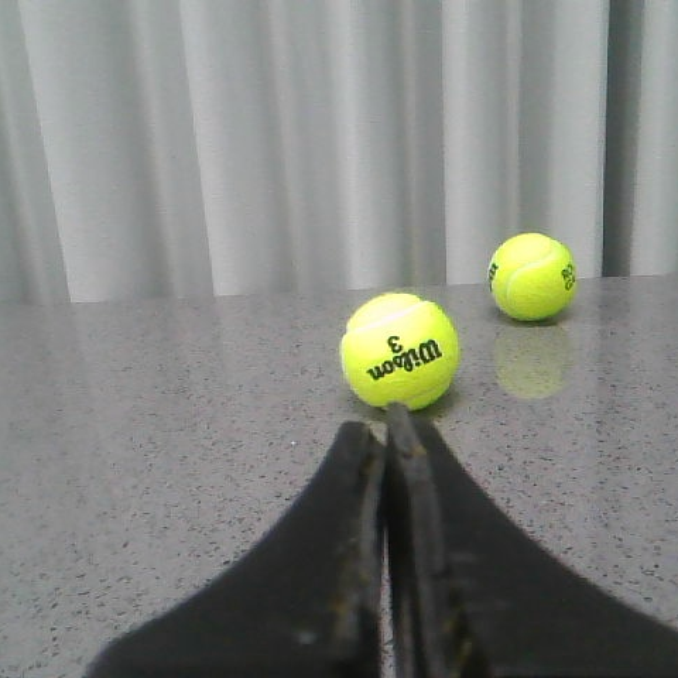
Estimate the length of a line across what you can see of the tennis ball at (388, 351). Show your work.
Physical span ≈ 6.7 cm
Endpoints: (341, 351), (459, 351)
Span in pixels = 459 - 341 = 118 px
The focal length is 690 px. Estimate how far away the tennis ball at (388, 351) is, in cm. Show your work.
Distance = focal length · physical span / span in pixels = 690 · 6.7 / 118 = 39.2 cm
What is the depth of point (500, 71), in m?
0.624
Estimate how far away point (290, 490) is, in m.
0.327
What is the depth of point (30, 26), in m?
0.605
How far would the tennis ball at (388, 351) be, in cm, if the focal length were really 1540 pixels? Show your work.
Distance = focal length · physical span / span in pixels = 1540 · 6.7 / 118 = 87.4 cm
